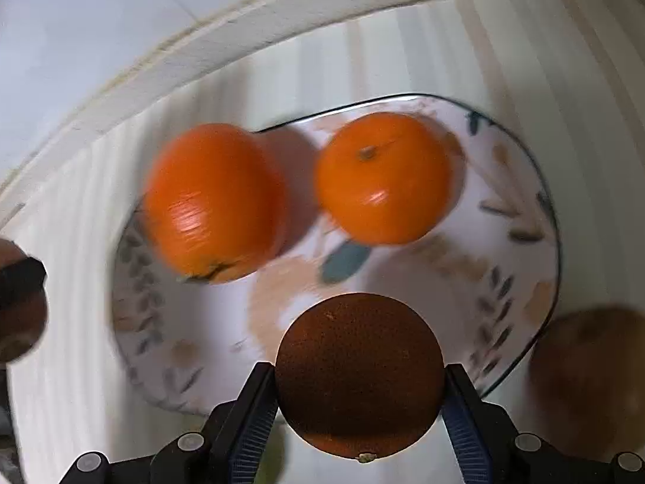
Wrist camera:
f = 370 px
[request] Which is the far one, the brown fruit near (358, 365) or the plate?
A: the plate B: the brown fruit
[reply] A
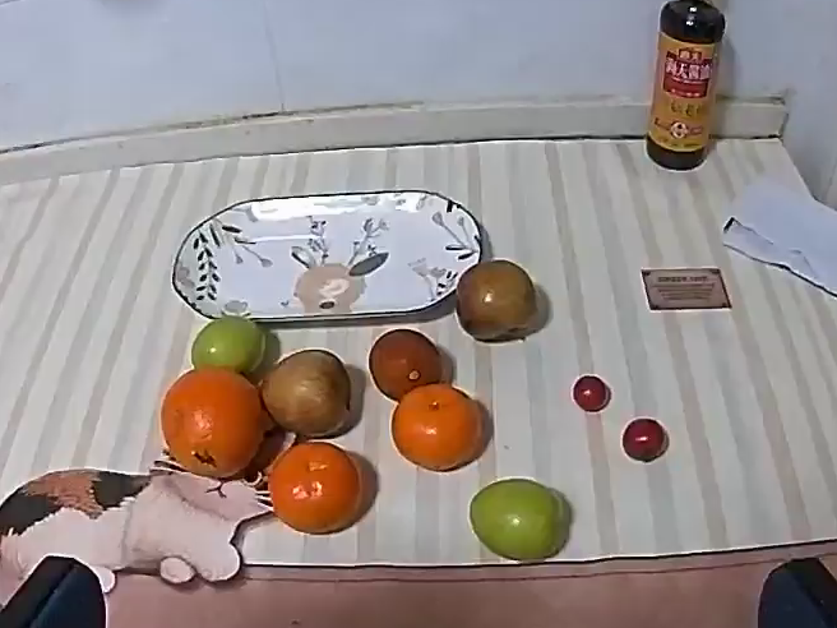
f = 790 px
[request] Which is the far one, the oval plate or the green apple near (517, 516)?
A: the green apple B: the oval plate
[reply] B
